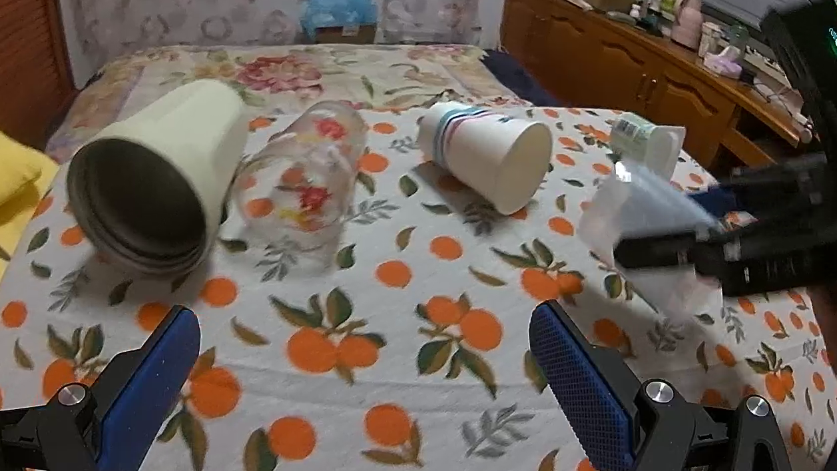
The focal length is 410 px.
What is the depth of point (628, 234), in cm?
16.7
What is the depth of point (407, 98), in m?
1.083
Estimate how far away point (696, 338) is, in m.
0.191
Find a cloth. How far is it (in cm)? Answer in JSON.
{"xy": [367, 440], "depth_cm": 15.4}
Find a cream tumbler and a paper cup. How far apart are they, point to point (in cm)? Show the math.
Cream tumbler: pixel (149, 184), depth ≈ 24.6 cm
Paper cup: pixel (497, 154), depth ≈ 25.3 cm
Offset in the image plane ≈ 22.9 cm
Depth offset = 25.3 − 24.6 = 0.7 cm
Distance = √(offset in the image plane² + depth offset²) = √(22.9² + 0.7²) = 22.9 cm
